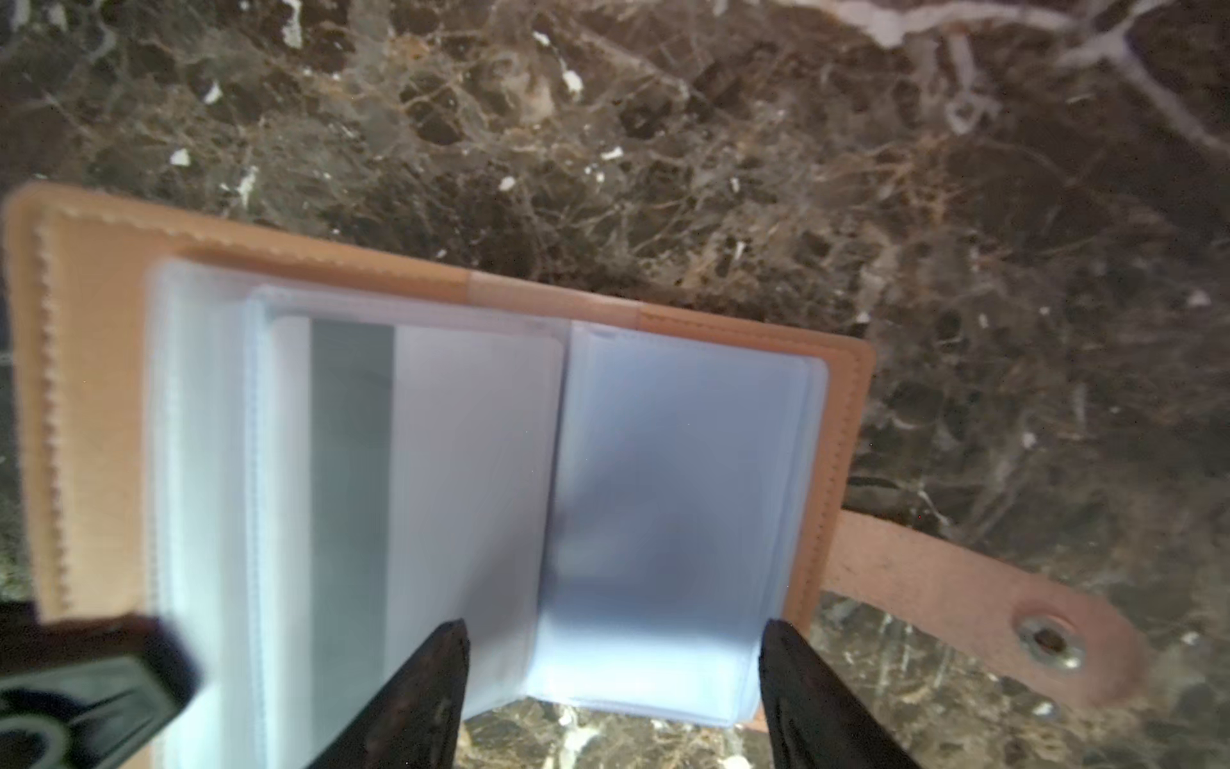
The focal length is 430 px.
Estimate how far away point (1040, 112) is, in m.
0.099
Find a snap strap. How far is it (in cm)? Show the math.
Pixel: (966, 600)
Edge pixels: (966, 654), (1008, 565)
Size in the image = √((1008 − 966)² + (654 − 565)²) = 98 px
True size ≈ 2.3 cm
Depth = focal length × true size ÷ size in the image = 430 × 2.3 ÷ 98 = 10.1 cm
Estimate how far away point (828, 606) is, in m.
0.119
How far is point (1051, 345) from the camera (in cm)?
10.4
